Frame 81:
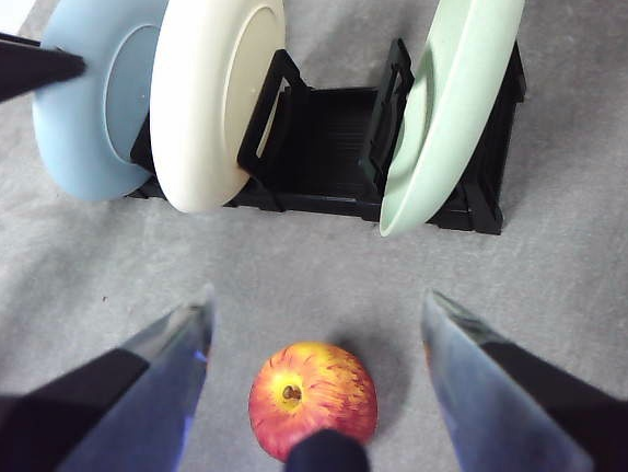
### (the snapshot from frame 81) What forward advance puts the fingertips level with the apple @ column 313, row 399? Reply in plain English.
Around 0.100 m forward.

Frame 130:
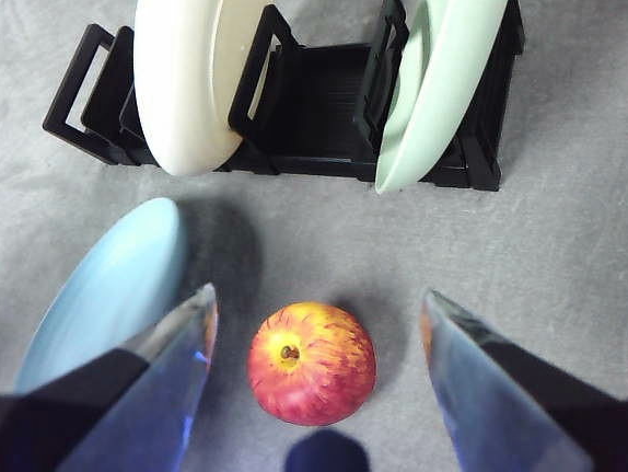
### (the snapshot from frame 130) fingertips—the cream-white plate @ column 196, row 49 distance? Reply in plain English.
It measures 0.201 m.

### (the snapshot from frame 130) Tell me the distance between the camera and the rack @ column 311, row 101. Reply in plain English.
It's about 0.421 m away.

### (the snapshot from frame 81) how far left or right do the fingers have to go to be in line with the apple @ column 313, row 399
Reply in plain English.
0.003 m to the left, approximately.

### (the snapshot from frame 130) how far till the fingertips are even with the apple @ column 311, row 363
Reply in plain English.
It's 0.105 m.

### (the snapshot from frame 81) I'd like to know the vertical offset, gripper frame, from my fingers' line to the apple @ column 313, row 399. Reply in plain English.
Move 0.124 m down.

